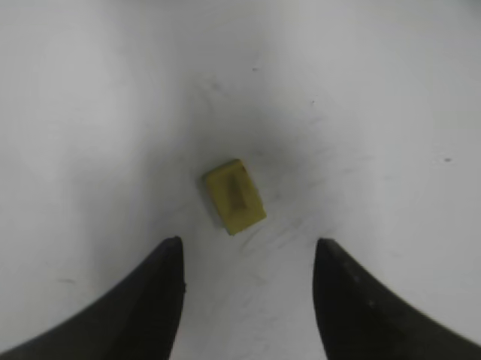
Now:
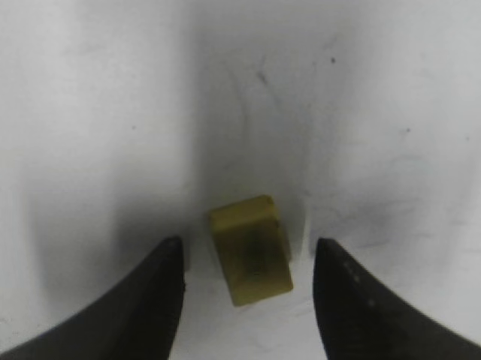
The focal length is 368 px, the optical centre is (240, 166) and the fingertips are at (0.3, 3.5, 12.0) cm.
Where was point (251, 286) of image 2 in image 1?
[238, 218]
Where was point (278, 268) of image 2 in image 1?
[253, 202]
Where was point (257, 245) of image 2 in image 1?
[235, 186]
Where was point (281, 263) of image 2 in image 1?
[254, 198]
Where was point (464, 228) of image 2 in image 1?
[369, 162]
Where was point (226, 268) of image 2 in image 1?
[218, 208]
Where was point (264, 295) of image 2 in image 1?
[248, 223]
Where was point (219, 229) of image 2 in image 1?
[209, 182]
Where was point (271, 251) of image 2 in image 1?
[245, 190]
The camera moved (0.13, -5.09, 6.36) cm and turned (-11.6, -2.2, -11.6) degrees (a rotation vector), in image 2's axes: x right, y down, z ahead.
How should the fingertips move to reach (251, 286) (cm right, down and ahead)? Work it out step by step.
In image 1: (238, 218)
Lens distortion: small
Without the rotation = (238, 218) rotated by (11.6, 2.2, 11.6) degrees = (249, 144)
Parallax in y = 144 - 286 = -142 px
Pixels from centre = 144 - 166 = -22 px
Depth = (focal length * move down - pixels from centre * move ahead) / parallax = (368 * (-5.09) - (-22) * 6.36) / (-142) = (-1873.12 - (-139.92)) / (-142) = -1733.2 / (-142) = 12.2 cm
Right of the camera = (x - centre x) * depth / focal length = (251 - 240) * 12.2 / 368 = 0.4 cm
Down from the camera = (y - centre y) * depth / focal length = (286 - 166) * 12.2 / 368 = 4.0 cm
From the fingertips = (right, down, depth) - fingertips = (0.4, 4.0, 12.2) - (0.3, 3.5, 12.0) = (0.1, 0.5, 0.2) cm
Is that point where the fingertips would close? yes
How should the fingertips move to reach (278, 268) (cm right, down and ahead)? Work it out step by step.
In image 1: (253, 202)
Lens distortion: small
Without the rotation = (253, 202) rotated by (11.6, 2.2, 11.6) degrees = (267, 131)
Parallax in y = 131 - 268 = -137 px
Pixels from centre = 131 - 166 = -35 px
Depth = (focal length * move down - pixels from centre * move ahead) / parallax = (368 * (-5.09) - (-35) * 6.36) / (-137) = (-1873.12 - (-222.6)) / (-137) = -1650.52 / (-137) = 12.0 cm
Right of the camera = (x - centre x) * depth / focal length = (278 - 240) * 12.0 / 368 = 1.2 cm
Down from the camera = (y - centre y) * depth / focal length = (268 - 166) * 12.0 / 368 = 3.3 cm
From the fingertips = (right, down, depth) - fingertips = (1.2, 3.3, 12.0) - (0.3, 3.5, 12.0) = (0.9, -0.2, 0.0) cm
Is that point where the fingertips would close? yes
